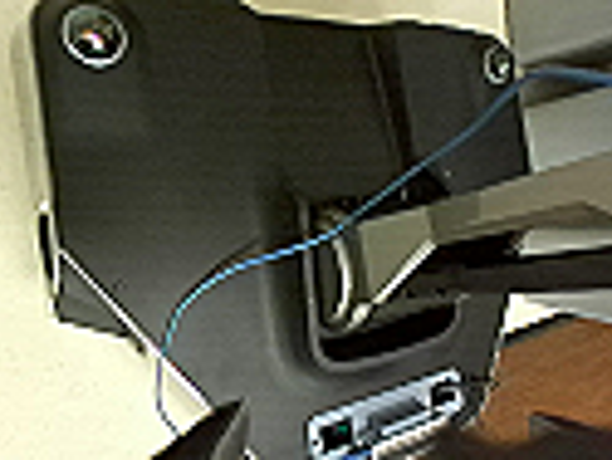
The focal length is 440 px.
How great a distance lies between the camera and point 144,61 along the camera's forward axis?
1.419ft

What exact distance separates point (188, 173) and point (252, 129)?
0.083m

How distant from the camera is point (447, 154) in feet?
1.957

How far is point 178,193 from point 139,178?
1.50 inches

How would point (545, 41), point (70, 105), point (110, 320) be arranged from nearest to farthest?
point (70, 105)
point (110, 320)
point (545, 41)

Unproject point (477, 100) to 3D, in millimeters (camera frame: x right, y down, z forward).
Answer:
(245, -186, 635)

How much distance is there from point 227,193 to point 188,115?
8.7 cm

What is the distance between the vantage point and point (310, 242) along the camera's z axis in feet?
1.400

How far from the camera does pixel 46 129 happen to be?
1.291ft

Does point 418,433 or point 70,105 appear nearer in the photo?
point 70,105

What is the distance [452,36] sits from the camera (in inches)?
24.44

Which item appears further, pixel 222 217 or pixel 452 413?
pixel 452 413

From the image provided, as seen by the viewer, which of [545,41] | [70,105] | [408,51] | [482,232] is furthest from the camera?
[545,41]

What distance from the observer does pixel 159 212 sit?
427 mm

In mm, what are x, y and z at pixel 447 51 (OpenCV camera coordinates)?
(197, -248, 615)

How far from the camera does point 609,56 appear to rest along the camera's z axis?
3.310 ft

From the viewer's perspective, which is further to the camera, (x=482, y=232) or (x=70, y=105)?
(x=70, y=105)

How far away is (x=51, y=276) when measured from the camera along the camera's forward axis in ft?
1.393

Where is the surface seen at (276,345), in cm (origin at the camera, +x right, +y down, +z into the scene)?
(-3.0, 11.9, 46.2)

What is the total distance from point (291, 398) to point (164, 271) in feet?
0.610

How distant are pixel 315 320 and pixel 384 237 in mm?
116

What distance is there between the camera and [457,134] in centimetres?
61.1

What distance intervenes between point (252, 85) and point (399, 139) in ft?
0.708
